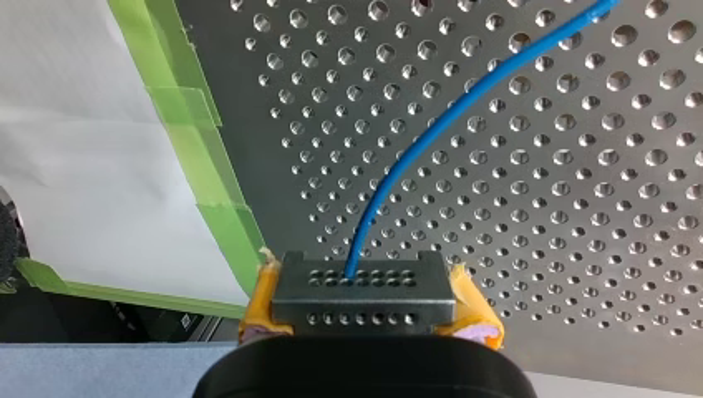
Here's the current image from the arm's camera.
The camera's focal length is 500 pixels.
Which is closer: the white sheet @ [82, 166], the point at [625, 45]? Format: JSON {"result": "point at [625, 45]"}
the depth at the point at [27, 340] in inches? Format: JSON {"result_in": 28.5}
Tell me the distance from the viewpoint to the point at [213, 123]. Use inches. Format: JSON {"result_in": 12.0}
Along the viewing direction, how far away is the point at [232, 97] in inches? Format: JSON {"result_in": 11.2}
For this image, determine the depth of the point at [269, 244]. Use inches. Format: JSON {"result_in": 14.7}
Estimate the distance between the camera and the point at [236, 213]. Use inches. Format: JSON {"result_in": 14.1}
